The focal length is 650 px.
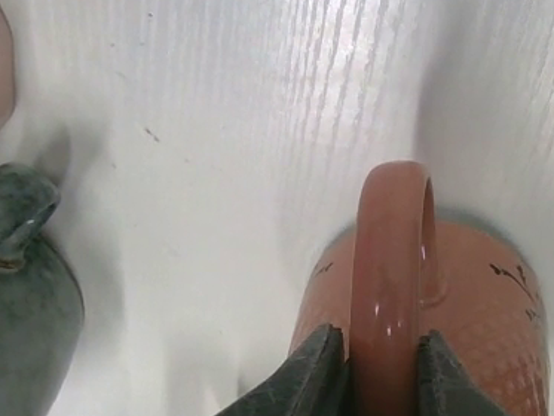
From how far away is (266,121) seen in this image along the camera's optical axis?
200 mm

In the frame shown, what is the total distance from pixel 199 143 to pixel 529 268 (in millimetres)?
112

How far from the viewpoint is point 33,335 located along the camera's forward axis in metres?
0.218

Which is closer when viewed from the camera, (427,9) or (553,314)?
(427,9)

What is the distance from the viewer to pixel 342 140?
0.196m

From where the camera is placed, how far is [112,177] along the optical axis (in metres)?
0.226

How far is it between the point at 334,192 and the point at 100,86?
0.077m

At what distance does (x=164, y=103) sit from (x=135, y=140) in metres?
0.017

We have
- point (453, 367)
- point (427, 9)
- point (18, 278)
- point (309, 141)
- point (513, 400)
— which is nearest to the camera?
point (453, 367)

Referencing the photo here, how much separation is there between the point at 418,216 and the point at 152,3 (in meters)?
0.103

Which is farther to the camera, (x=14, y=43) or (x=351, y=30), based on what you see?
(x=14, y=43)

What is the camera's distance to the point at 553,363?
0.704 feet

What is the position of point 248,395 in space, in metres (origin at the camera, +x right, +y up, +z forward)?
(-0.004, -0.029, 0.101)

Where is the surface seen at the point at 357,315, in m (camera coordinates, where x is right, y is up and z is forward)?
(0.016, -0.022, 0.129)

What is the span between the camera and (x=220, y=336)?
0.250 meters

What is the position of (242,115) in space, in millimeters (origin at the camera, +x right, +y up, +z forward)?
(-9, 27, 202)

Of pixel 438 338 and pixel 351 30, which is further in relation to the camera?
pixel 351 30

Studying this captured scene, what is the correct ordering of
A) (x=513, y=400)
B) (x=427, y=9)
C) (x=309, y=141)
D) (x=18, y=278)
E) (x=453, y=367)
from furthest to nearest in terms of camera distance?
(x=18, y=278)
(x=309, y=141)
(x=427, y=9)
(x=513, y=400)
(x=453, y=367)

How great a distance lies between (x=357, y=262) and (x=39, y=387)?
0.135 metres

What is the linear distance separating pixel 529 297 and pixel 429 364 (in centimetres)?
8.8

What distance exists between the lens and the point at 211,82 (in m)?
0.199

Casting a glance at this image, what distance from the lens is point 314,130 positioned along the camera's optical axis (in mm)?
197

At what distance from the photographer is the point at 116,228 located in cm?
23.6
